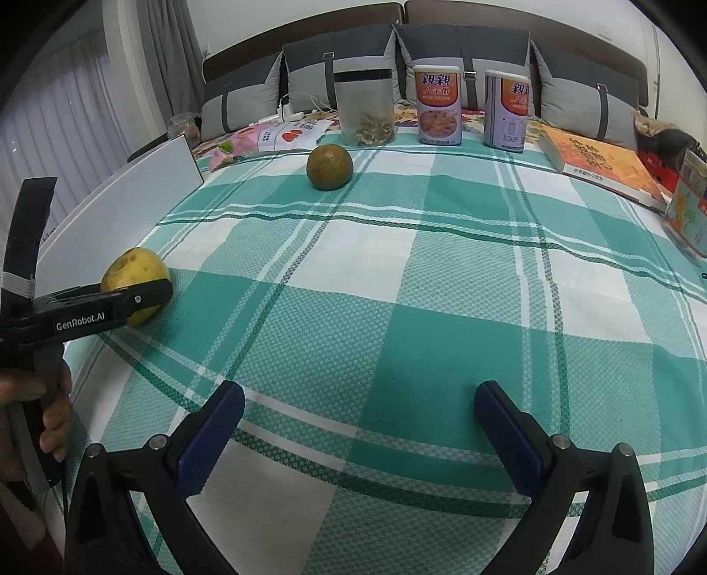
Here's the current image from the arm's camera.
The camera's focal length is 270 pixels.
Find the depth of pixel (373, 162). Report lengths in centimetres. Roughly 29.9 cm
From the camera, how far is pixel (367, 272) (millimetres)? Roughly 176 mm
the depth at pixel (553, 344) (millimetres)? Roughly 121 mm
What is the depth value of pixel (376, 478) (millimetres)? Roughly 98 mm
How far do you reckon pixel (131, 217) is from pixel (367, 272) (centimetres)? Roughly 35.4 cm
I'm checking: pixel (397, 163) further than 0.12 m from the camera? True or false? True
